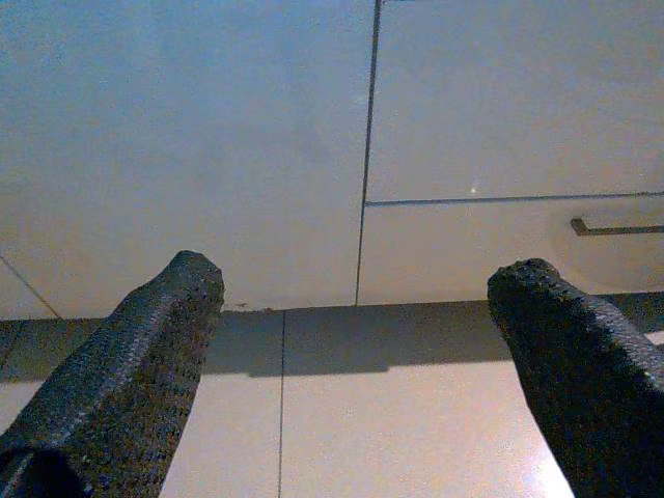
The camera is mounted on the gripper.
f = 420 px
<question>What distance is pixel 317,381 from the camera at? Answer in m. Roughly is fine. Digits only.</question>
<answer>0.79</answer>
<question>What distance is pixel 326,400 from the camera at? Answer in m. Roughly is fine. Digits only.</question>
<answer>0.76</answer>
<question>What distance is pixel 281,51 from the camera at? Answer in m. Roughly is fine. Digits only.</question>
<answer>0.42</answer>
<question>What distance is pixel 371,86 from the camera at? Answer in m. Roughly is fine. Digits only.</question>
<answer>0.46</answer>
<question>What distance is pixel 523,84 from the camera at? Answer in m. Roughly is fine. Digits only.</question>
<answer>0.46</answer>
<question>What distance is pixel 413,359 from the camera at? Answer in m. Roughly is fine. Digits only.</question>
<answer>0.80</answer>
